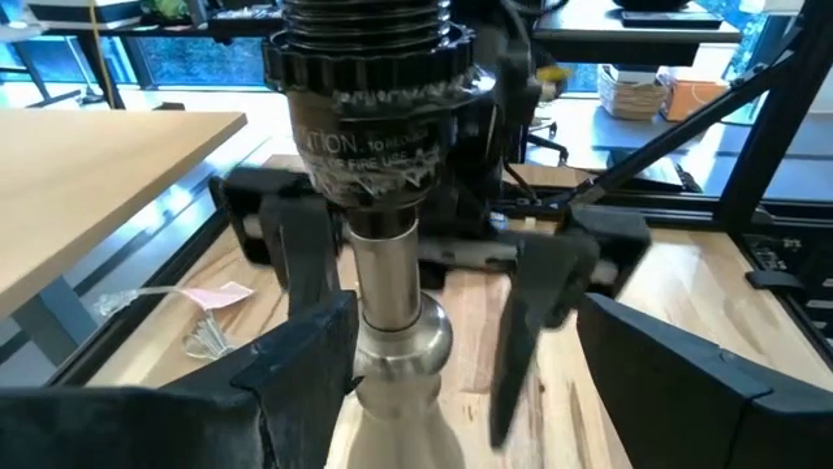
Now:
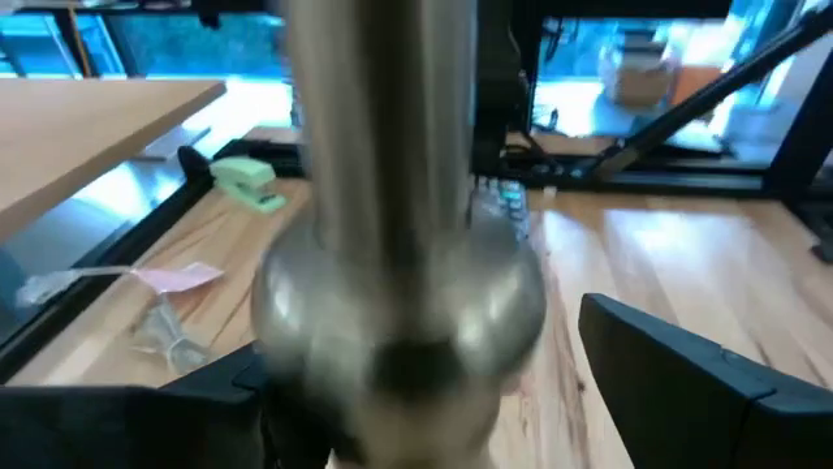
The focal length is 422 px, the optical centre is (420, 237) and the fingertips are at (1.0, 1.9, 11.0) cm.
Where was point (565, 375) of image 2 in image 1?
[530, 379]
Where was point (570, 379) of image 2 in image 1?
[534, 382]
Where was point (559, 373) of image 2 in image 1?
[525, 377]
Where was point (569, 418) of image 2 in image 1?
[530, 412]
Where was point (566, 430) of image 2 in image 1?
[527, 420]
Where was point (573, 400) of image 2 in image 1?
[534, 398]
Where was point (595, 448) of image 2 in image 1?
[549, 435]
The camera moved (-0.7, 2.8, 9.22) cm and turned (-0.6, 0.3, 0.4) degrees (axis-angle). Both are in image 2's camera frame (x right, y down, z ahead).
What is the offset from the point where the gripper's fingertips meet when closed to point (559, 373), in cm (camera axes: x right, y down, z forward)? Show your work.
Match in image 1: (525, 377)
Lens distortion: small
Corrected for the turn = (525, 377) rotated by (0.6, -0.3, -0.4) degrees = (523, 371)
Disparity in x = 523 − 559 = -36 px
Pixels from centre = 523 − 420 = 103 px
Depth = (focal length × move right − pixels from centre × move ahead) / disparity = (422 × (-0.7) − 103 × 9.22) / (-36) = (-295.4 − 949.66) / (-36) = -1245.06 / (-36) = 34.6 cm
Right of the camera = (x − centre x) × depth / focal length = (559 − 420) × 34.6 / 422 = 11.4 cm
Down from the camera = (y − centre y) × depth / focal length = (373 − 237) × 34.6 / 422 = 11.2 cm
Offset = (right, down, depth) − fingertips = (11.4, 11.2, 34.6) − (1.0, 1.9, 11.0) = (10.4, 9.3, 23.6) cm
Between the fingers? no
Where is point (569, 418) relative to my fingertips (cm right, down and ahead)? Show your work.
Match in image 1: (530, 412)
Lens distortion: small
Corrected for the turn = (530, 412) rotated by (0.6, -0.3, -0.4) degrees = (528, 406)
Disparity in x = 528 − 569 = -41 px
Pixels from centre = 528 − 420 = 108 px
Depth = (focal length × move right − pixels from centre × move ahead) / disparity = (422 × (-0.7) − 108 × 9.22) / (-41) = (-295.4 − 995.76) / (-41) = -1291.16 / (-41) = 31.5 cm
Right of the camera = (x − centre x) × depth / focal length = (569 − 420) × 31.5 / 422 = 11.1 cm
Down from the camera = (y − centre y) × depth / focal length = (418 − 237) × 31.5 / 422 = 13.5 cm
Offset = (right, down, depth) − fingertips = (11.1, 13.5, 31.5) − (1.0, 1.9, 11.0) = (10.1, 11.6, 20.5) cm
Between the fingers? no
